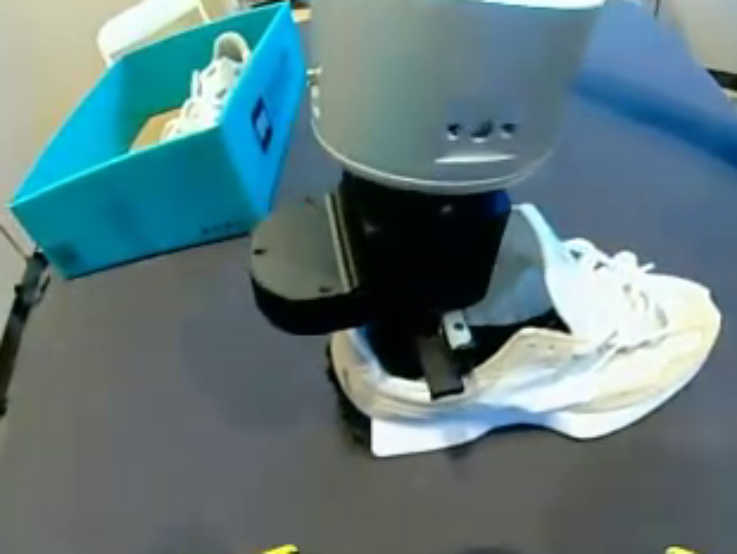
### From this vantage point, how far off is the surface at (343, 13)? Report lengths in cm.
13.9 cm.

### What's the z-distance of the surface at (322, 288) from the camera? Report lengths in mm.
221 mm.

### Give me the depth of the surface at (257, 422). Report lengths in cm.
39.3 cm.

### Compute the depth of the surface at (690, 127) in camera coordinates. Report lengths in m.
0.545 m.

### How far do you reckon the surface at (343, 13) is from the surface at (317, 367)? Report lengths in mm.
316 mm.

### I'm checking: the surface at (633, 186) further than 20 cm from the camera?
Yes.

